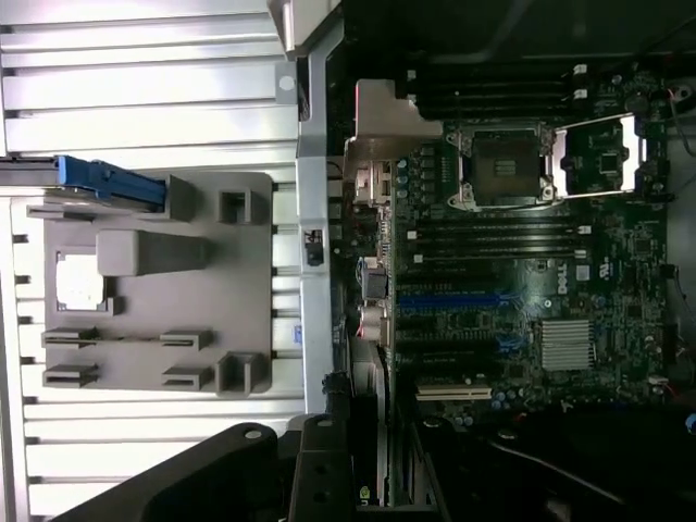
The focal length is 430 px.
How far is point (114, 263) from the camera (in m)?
0.258
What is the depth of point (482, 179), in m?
0.369
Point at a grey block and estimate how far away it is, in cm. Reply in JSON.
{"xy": [126, 252], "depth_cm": 25.7}
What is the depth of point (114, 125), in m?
0.400
